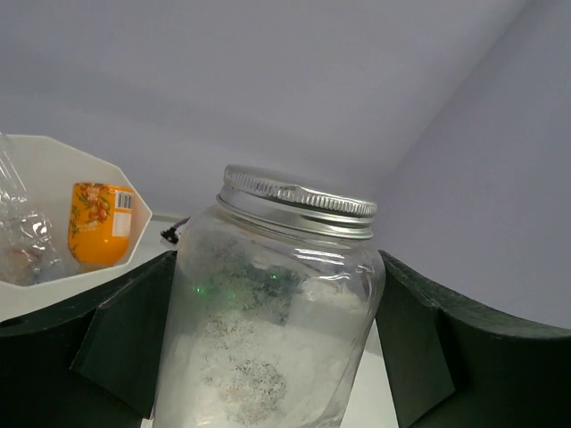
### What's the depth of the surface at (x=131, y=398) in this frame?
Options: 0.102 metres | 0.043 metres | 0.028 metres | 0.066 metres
0.102 metres

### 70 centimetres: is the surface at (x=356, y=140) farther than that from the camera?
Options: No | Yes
Yes

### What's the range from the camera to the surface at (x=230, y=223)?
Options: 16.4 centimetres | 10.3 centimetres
10.3 centimetres

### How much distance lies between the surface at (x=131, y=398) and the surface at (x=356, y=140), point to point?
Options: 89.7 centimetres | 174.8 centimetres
89.7 centimetres

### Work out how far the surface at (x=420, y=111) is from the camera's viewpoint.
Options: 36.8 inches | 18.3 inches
36.8 inches

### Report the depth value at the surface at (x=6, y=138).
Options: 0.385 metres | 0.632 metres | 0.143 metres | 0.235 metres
0.385 metres

